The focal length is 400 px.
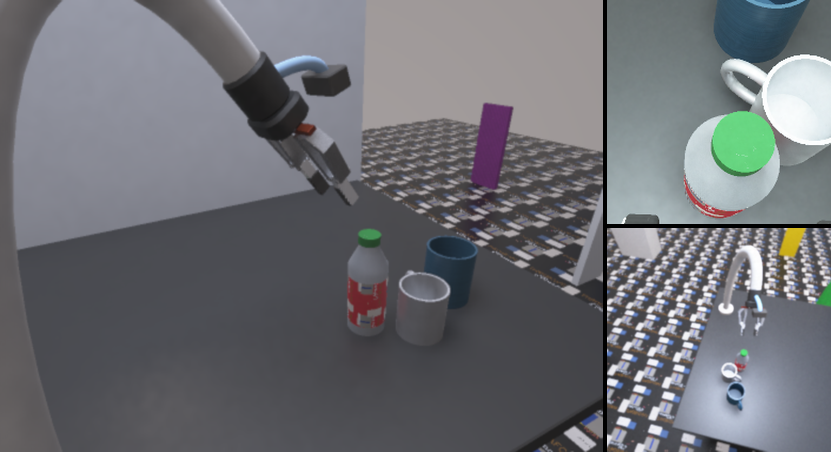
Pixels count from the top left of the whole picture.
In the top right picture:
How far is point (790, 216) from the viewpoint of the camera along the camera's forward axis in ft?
1.095

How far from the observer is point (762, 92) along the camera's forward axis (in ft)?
0.930

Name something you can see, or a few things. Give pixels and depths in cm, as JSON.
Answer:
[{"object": "mug", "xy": [798, 102], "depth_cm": 36.1}, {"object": "bottle", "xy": [736, 156], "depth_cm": 18.8}]

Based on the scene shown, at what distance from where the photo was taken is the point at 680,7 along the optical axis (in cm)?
38.6

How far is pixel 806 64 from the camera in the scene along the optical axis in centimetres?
30.3
